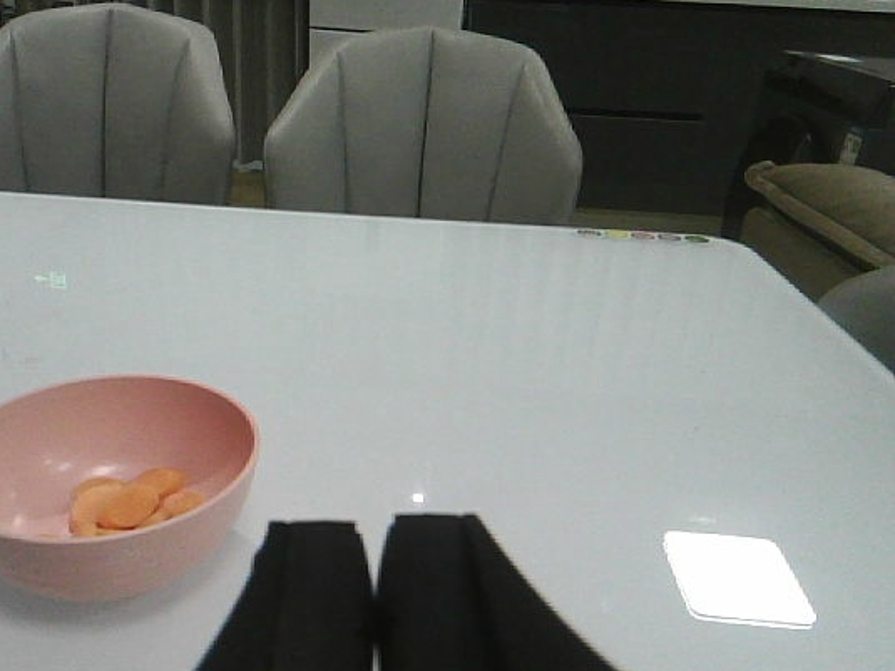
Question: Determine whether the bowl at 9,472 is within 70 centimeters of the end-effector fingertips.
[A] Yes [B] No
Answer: [A]

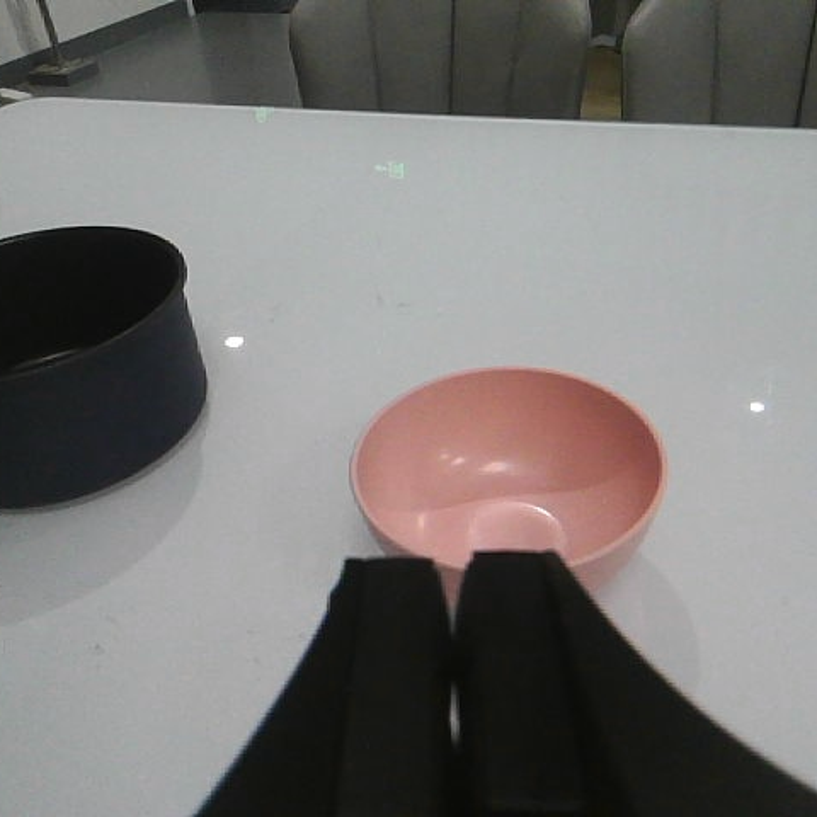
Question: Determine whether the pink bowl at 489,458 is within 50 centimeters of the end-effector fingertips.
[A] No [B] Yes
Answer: [B]

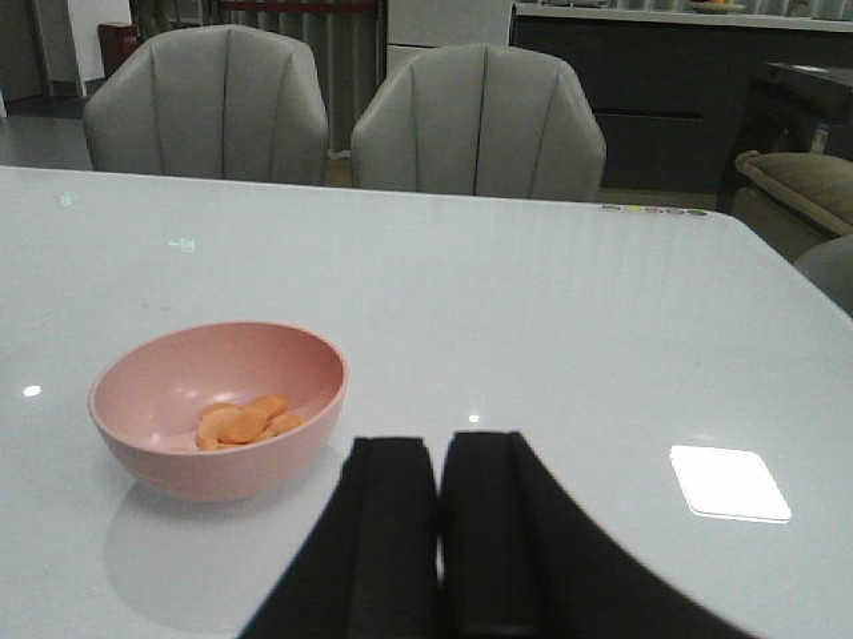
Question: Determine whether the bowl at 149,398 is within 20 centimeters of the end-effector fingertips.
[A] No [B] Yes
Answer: [A]

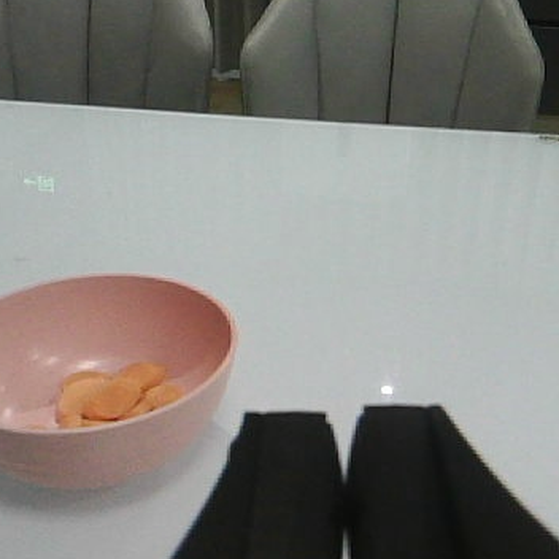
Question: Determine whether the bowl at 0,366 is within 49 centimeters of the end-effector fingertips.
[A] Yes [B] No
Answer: [A]

